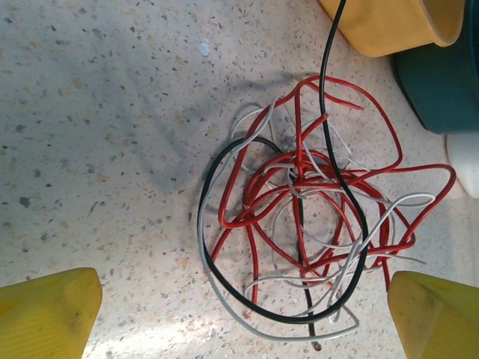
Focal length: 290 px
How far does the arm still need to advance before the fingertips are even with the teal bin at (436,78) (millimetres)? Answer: Around 216 millimetres to go.
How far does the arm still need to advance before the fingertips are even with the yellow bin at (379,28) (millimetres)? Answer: Around 177 millimetres to go.
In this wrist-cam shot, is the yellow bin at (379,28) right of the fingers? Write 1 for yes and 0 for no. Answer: 1
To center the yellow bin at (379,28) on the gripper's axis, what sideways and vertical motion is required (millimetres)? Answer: Shift 100 millimetres to the right and 76 millimetres up.
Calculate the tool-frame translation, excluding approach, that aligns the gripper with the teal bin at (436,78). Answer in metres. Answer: The in-plane displacement from the gripper axis to the teal bin at (436,78) amounts to 0.177 metres to the right and 0.035 metres up.
